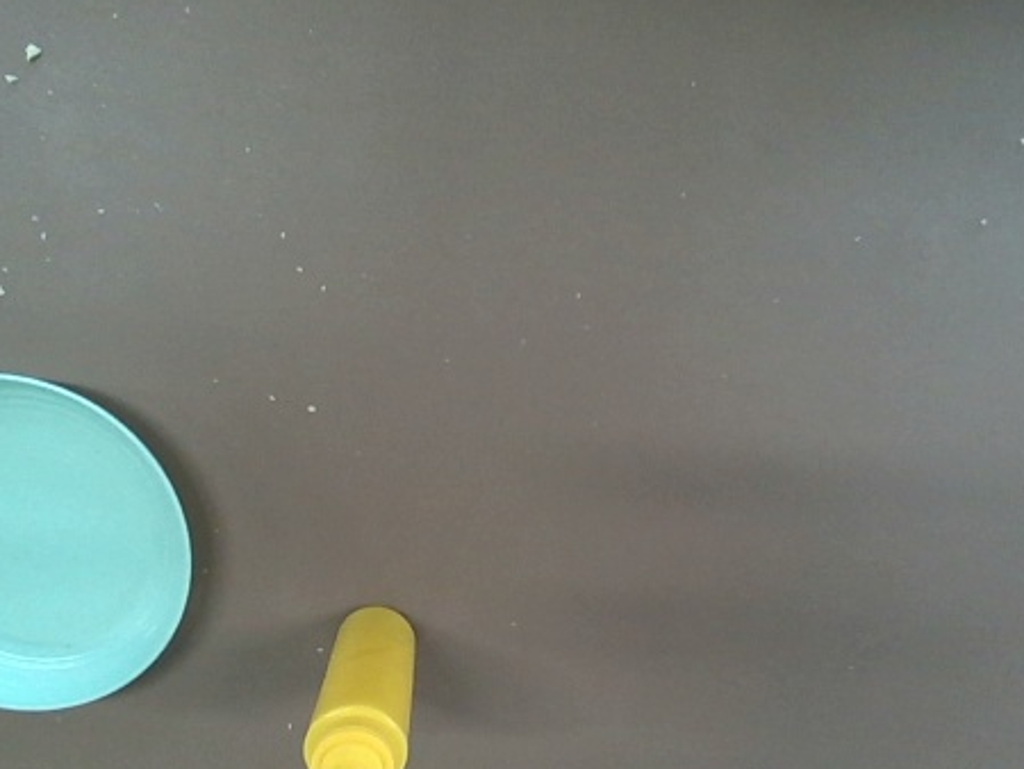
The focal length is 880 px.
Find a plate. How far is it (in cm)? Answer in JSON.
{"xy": [14, 556], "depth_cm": 51.1}
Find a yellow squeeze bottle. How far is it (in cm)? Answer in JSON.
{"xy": [358, 742], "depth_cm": 39.5}
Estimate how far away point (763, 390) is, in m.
0.51
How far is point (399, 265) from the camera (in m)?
0.48
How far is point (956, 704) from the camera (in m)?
0.57
